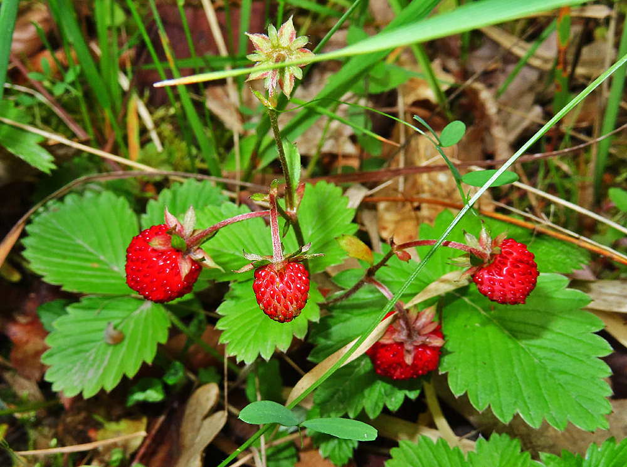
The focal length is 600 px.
Input: What's the z-distance of the small green leaflet at x=528, y=355 from the camera? (in inches)
Output: about 4.7 inches
Input: What's the z-distance of the dry brown leaf at x=337, y=357 from the camera? (in inches)
Output: about 4.5 inches
Input: What's the z-distance of the green stem at x=283, y=161 from the camera? (in inches)
Output: about 3.9 inches
Input: What's the z-distance of the red strawberry fruit at x=165, y=259 from the camera? (in inches)
Output: about 4.2 inches
